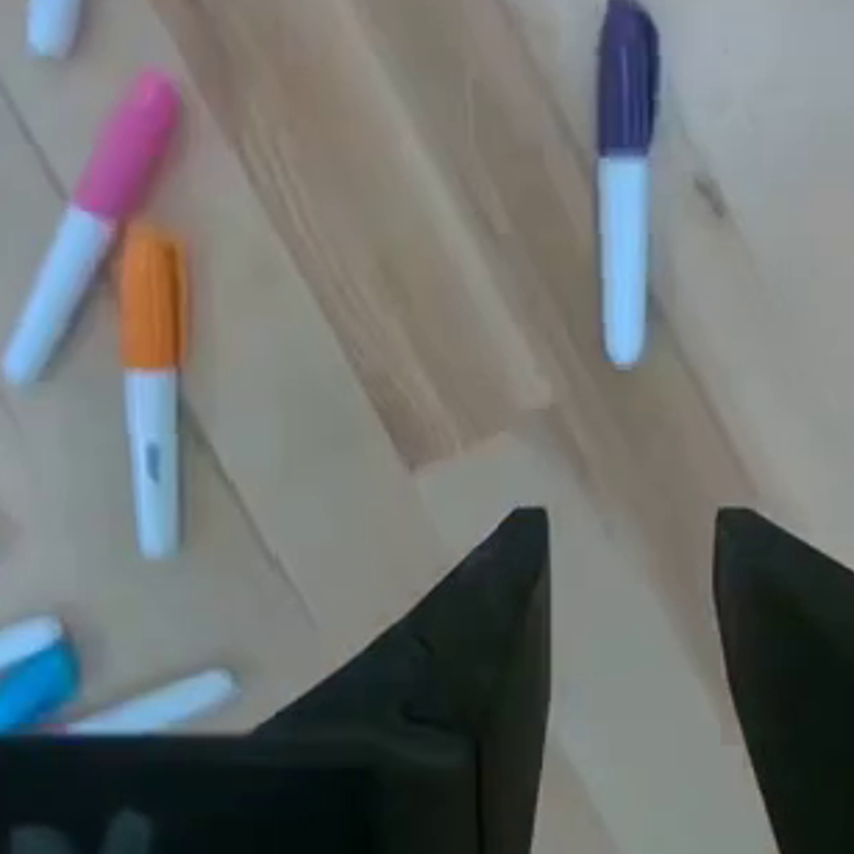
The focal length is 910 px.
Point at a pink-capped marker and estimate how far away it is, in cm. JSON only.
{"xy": [143, 123], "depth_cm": 21.7}
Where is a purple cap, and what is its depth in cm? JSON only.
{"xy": [632, 34], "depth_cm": 21.5}
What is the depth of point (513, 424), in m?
0.239
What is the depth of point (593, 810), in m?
0.256
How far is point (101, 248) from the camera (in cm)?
22.5
